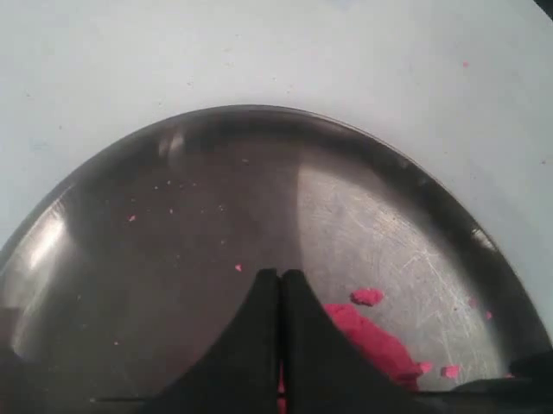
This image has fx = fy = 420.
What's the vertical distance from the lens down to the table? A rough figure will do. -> 7 inches
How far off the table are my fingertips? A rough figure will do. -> 2 inches
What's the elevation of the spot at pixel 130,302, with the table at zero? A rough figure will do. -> 0 inches
